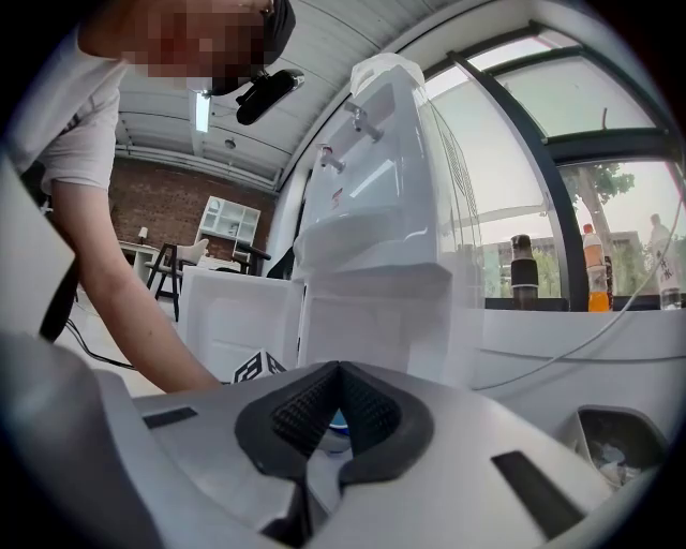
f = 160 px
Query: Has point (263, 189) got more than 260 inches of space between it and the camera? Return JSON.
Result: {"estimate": false}
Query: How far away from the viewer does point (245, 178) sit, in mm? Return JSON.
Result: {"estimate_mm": 2654}
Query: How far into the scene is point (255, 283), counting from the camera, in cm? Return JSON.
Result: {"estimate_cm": 33.2}
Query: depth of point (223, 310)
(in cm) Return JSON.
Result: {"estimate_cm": 32.4}
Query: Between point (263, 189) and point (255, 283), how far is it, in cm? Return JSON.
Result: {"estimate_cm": 364.8}
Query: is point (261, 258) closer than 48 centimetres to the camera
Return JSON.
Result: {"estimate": false}
